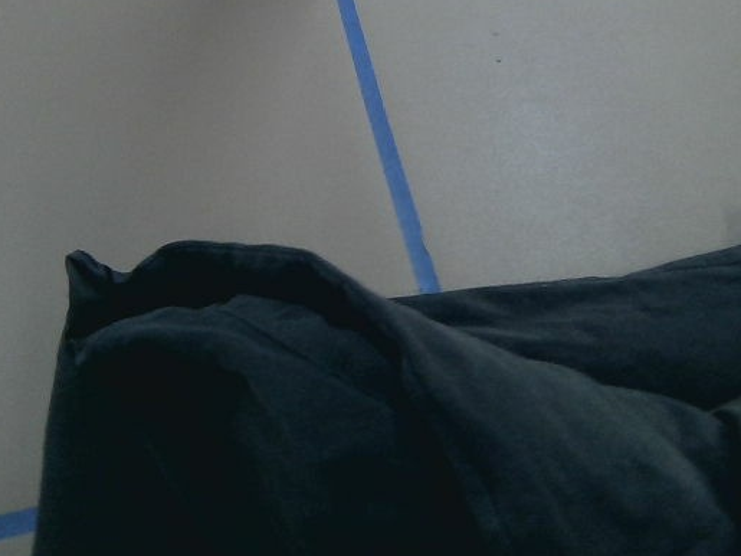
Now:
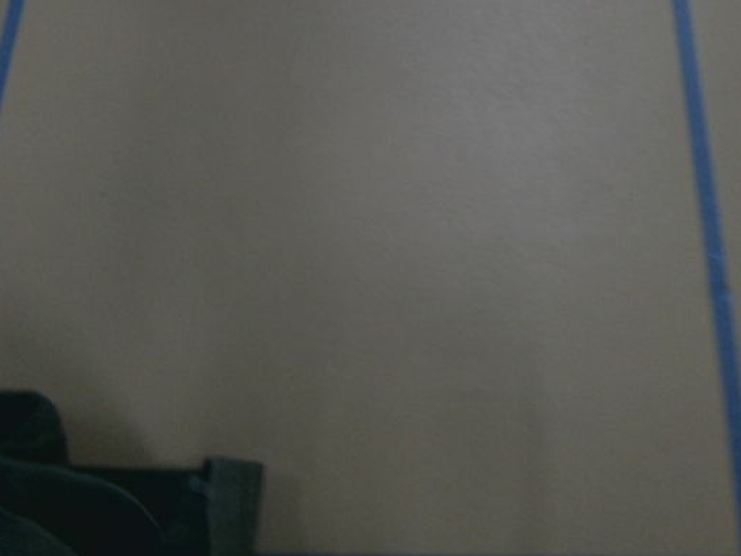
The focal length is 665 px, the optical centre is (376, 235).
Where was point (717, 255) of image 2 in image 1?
out of view
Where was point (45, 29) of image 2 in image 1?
out of view
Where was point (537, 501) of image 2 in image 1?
out of view
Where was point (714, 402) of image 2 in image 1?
out of view
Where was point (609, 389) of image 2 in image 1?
out of view
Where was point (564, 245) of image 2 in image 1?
out of view
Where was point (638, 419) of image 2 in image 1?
out of view
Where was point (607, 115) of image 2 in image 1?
out of view
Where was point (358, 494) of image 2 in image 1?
out of view
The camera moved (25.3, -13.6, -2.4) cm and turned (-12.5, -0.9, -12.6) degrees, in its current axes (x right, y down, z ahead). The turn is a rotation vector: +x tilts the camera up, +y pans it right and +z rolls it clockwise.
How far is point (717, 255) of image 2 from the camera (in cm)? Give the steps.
Same point in image 1: out of view, so can't triangulate
Estimated depth: about 33.9 cm
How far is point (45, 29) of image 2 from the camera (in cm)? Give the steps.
Same point in image 1: out of view, so can't triangulate
Estimated depth: about 40.2 cm
